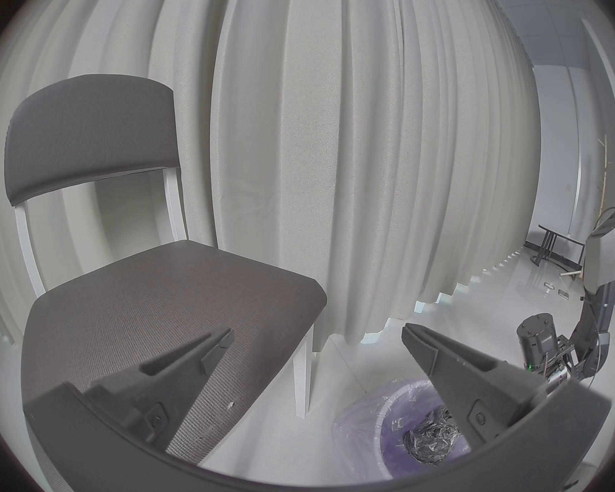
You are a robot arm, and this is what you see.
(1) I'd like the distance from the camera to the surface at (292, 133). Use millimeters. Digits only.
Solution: 373
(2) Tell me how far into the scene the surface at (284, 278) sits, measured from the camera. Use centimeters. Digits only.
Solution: 25
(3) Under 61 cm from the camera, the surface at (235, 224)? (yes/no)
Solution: yes
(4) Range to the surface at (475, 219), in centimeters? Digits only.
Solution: 66
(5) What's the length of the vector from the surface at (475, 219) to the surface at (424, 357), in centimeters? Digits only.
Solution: 95
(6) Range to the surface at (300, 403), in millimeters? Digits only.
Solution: 353
